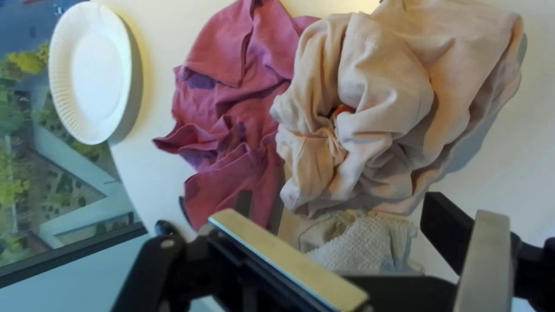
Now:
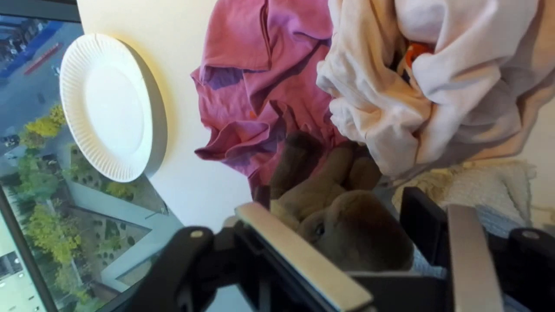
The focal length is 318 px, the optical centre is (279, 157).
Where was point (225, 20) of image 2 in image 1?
[214, 34]
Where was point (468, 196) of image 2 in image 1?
[358, 237]
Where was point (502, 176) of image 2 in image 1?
[389, 229]
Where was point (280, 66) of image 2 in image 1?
[248, 88]
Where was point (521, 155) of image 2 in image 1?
[410, 217]
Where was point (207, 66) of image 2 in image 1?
[186, 68]
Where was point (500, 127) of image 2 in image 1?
[394, 188]
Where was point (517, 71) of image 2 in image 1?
[413, 151]
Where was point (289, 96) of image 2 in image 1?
[247, 115]
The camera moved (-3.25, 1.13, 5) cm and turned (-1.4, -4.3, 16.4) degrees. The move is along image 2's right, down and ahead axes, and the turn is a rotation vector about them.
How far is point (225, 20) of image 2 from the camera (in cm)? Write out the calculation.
Same point in image 1: (214, 34)
Lens distortion: small
With the camera's turn undone = (214, 34) rotated by (1.4, 4.3, -16.4) degrees = (205, 47)
Parallax in y = 47 - 20 = 27 px
Pixels from centre = 47 - 157 = -110 px
Depth = (focal length × move down - pixels from centre × move ahead) / parallax = (318 × 1.13 - (-110) × 5) / 27 = (359.34 - (-550)) / 27 = 909.34 / 27 = 33.7 cm
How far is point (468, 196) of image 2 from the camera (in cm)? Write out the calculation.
Same point in image 1: (358, 237)
Lens distortion: small
With the camera's turn undone = (358, 237) rotated by (1.4, 4.3, -16.4) degrees = (402, 201)
Parallax in x = 402 - 468 = -66 px
Pixels from centre = 402 - 279 = 123 px
Depth = (focal length × move right - pixels from centre × move ahead) / parallax = (318 × (-3.25) - 123 × 5) / (-66) = (-1033.5 - 615) / (-66) = -1648.5 / (-66) = 25.0 cm
